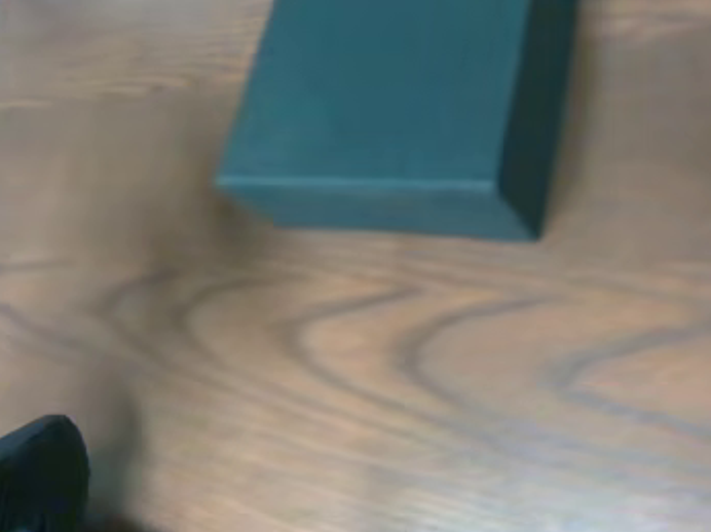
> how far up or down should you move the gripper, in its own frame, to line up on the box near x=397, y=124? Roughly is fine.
Down by 0.04 metres.
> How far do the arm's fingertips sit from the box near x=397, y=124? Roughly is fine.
Approximately 0.31 metres.
